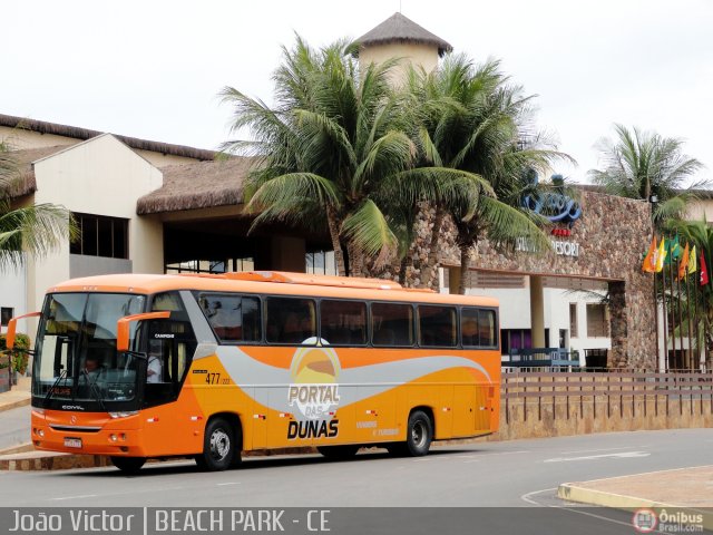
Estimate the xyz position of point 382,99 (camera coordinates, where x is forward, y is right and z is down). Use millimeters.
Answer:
(30625, 618, -3959)

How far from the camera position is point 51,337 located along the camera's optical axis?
1945cm

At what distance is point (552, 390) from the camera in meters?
33.4

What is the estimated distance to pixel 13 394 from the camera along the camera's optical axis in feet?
104

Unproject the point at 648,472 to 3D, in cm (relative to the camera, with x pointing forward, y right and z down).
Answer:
(1952, 440, 308)

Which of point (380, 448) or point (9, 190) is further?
point (9, 190)

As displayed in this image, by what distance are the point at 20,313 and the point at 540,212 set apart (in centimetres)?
1508

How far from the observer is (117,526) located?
1172 centimetres

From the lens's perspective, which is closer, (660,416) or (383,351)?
(383,351)

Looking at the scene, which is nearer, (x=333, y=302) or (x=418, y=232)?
(x=333, y=302)

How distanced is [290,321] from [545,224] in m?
17.6

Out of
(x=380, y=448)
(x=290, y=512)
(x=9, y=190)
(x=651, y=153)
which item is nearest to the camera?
(x=290, y=512)

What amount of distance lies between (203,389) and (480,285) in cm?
4663

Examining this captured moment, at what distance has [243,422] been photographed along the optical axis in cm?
2084

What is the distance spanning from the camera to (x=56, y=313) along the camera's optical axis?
19.6 meters

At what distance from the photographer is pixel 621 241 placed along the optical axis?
43.5 meters

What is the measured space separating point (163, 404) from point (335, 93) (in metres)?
11.8

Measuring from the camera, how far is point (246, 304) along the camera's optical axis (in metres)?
20.8

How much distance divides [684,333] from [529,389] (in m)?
37.8

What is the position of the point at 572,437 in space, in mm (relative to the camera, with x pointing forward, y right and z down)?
(33375, 5548, 4372)

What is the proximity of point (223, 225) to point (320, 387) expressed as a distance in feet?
70.5

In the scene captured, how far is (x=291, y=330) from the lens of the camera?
21625 mm

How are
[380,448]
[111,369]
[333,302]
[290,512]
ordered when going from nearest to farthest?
[290,512], [111,369], [333,302], [380,448]
